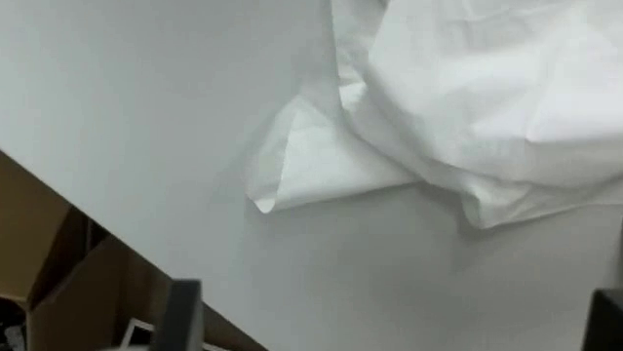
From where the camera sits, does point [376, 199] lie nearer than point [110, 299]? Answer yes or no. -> Yes.
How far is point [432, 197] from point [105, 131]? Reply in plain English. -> The Euclidean distance from point [432, 197] to point [105, 131] measures 22.2cm.
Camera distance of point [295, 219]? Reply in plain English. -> Point [295, 219] appears at a camera distance of 49.9cm.
